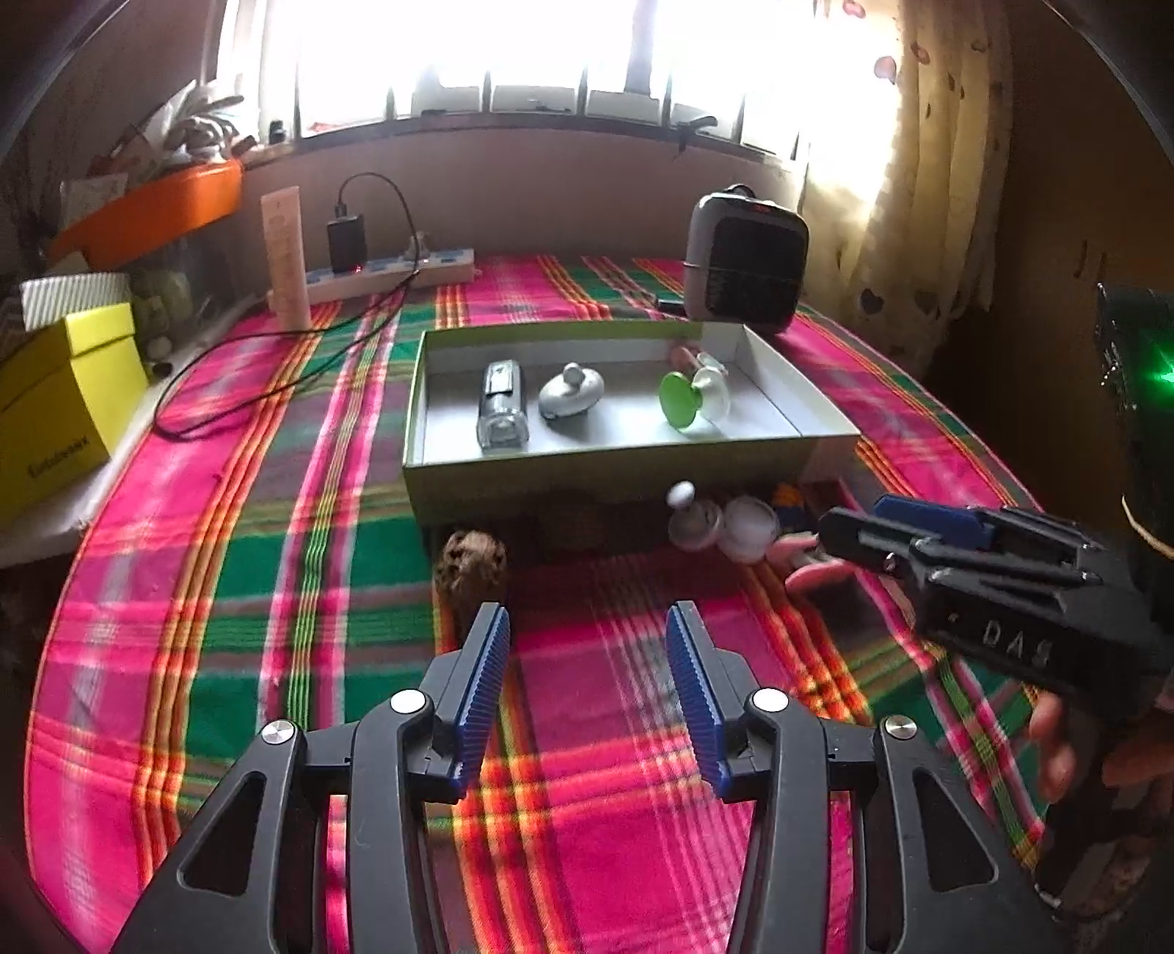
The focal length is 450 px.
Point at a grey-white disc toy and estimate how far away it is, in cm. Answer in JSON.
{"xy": [570, 390], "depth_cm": 25.1}
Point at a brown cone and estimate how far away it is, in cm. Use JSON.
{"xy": [472, 569], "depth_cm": 15.3}
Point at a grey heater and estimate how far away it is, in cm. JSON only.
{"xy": [743, 252], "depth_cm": 34.3}
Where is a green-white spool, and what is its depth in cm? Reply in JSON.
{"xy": [685, 398], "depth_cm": 25.0}
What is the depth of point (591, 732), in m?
0.138
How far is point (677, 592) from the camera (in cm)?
18.2
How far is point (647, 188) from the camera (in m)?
0.575
